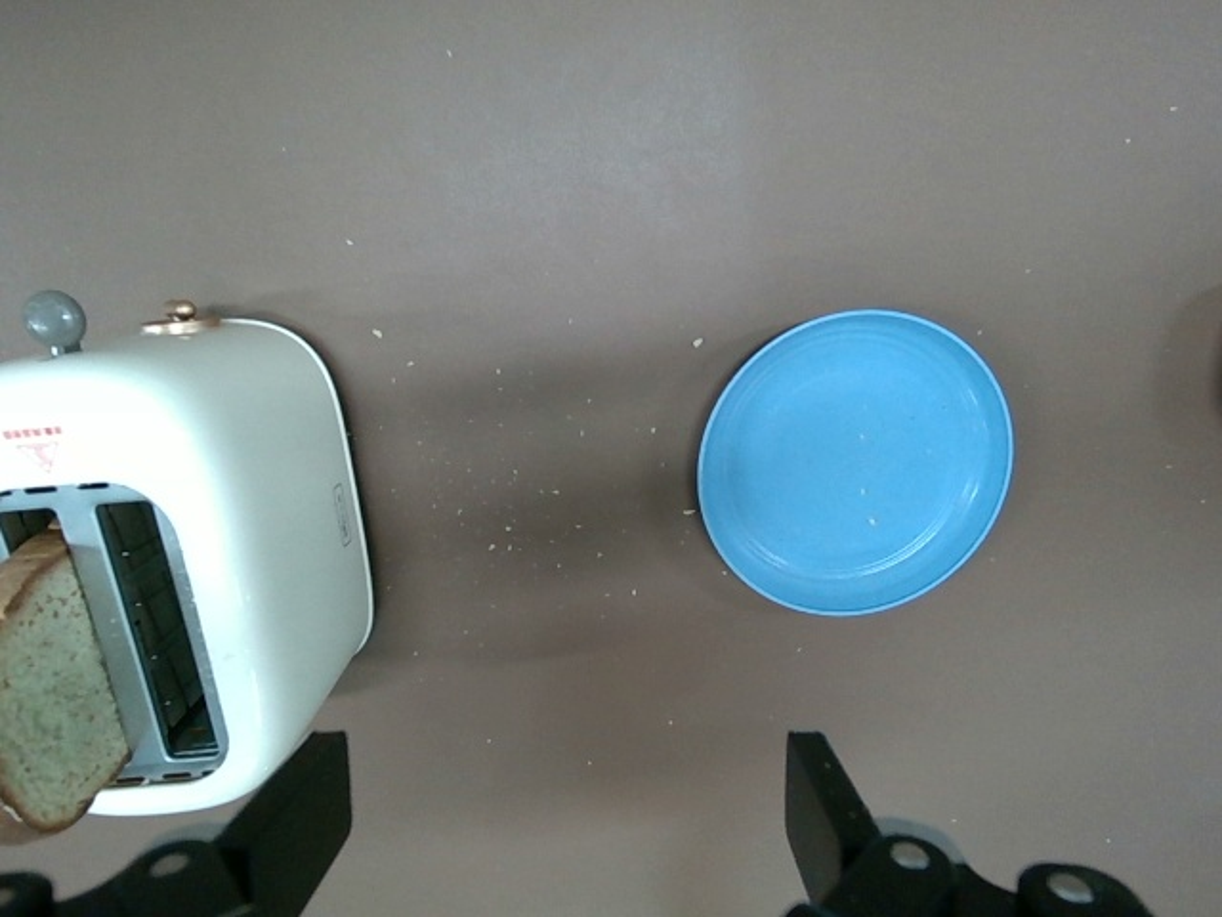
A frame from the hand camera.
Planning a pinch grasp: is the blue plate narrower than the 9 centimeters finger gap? no
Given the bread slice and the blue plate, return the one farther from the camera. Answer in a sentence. Between the bread slice and the blue plate, the one lying at greater depth is the blue plate.
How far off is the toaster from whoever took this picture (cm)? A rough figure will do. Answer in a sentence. Measured from the camera, the toaster is 31 centimeters away.
